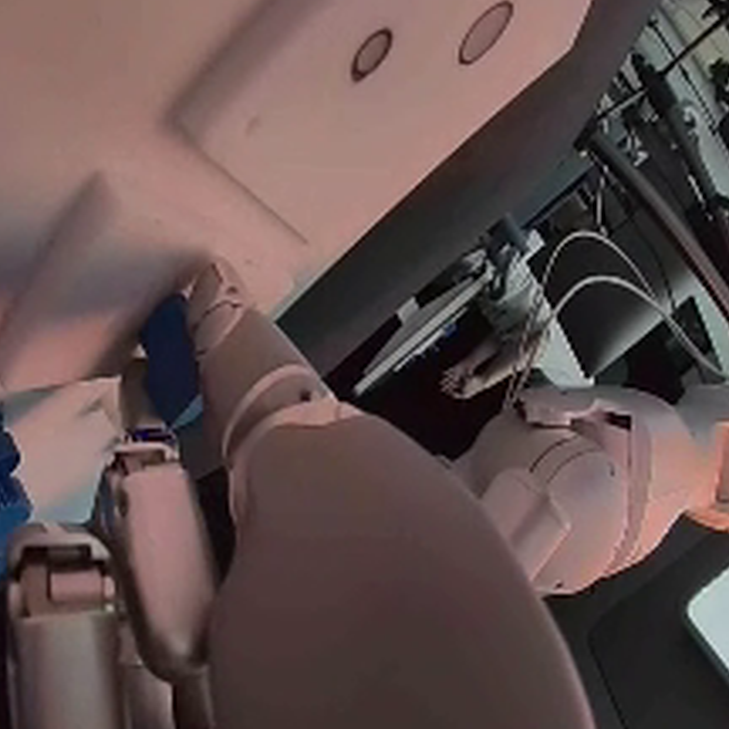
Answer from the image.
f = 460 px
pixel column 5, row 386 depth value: 8.8 centimetres.
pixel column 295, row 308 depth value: 26.7 centimetres.
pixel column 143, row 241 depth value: 9.9 centimetres.
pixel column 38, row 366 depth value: 9.6 centimetres.
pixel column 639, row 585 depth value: 223.4 centimetres.
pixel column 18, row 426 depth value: 11.8 centimetres.
